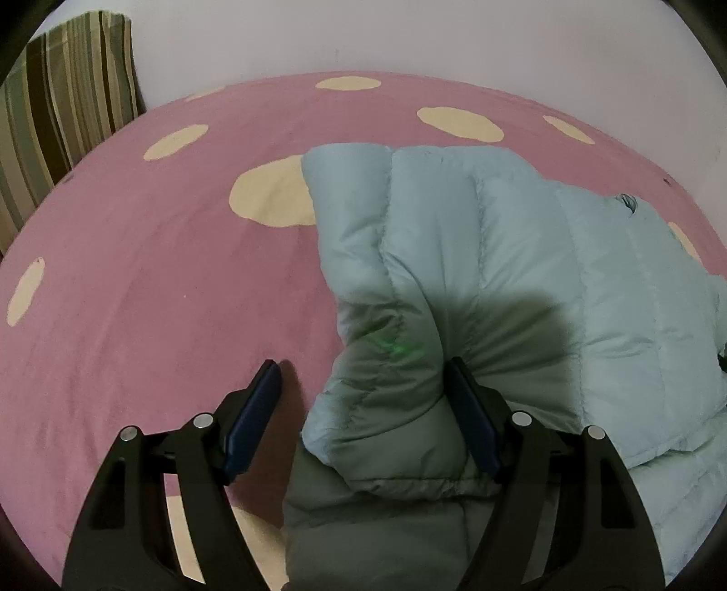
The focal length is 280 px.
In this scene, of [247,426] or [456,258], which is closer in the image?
[247,426]

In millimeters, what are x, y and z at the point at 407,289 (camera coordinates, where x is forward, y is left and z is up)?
(104, -16, 2)

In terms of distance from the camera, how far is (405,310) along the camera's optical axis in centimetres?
10.1

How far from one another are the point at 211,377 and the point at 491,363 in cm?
12.3

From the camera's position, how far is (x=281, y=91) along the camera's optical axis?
37.1 cm

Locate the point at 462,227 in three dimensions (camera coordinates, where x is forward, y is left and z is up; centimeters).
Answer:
(12.2, -4.6, 3.1)

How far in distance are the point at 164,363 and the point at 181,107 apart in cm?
61.5

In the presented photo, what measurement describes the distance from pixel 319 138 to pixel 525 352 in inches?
9.83

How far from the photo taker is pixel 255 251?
156 mm

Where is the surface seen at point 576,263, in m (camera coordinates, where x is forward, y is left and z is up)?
(0.116, -0.113, 0.016)

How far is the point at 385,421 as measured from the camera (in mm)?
87

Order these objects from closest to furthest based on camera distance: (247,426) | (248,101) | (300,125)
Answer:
(247,426) < (300,125) < (248,101)

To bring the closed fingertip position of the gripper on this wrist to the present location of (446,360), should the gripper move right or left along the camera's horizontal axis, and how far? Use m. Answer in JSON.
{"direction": "right", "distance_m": 0.033}

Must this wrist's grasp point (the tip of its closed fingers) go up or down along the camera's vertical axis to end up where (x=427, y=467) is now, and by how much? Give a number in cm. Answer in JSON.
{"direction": "down", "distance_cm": 2.3}

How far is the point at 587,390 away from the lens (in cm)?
8.6

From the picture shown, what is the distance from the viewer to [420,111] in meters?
0.296

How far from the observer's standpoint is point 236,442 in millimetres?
66

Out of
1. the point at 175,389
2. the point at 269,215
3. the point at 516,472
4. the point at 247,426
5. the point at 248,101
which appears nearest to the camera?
the point at 516,472

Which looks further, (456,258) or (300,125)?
(300,125)

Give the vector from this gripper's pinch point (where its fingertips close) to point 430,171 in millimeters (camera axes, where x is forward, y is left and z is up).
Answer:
(8, -37, 101)

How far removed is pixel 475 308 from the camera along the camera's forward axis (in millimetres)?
110

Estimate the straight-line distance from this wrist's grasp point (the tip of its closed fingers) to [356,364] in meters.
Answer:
0.040

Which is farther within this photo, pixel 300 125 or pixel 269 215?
pixel 300 125

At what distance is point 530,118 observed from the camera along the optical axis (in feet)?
1.096

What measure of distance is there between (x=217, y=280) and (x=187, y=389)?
64 mm

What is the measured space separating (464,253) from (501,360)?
0.160 feet

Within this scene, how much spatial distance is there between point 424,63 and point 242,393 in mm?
643
